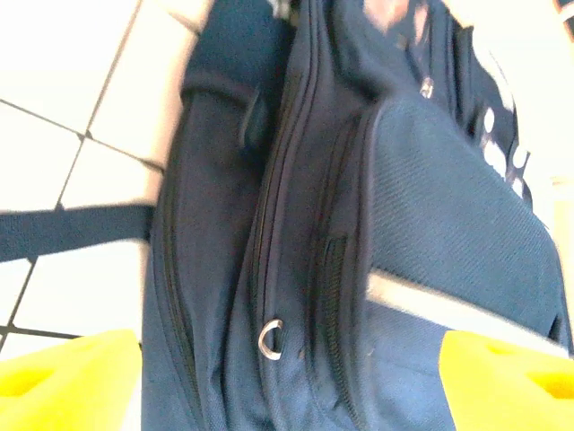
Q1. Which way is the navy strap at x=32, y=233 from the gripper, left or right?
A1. left

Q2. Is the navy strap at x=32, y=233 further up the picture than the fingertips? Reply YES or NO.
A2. YES

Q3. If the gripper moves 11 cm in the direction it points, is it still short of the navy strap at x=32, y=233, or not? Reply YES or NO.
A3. NO

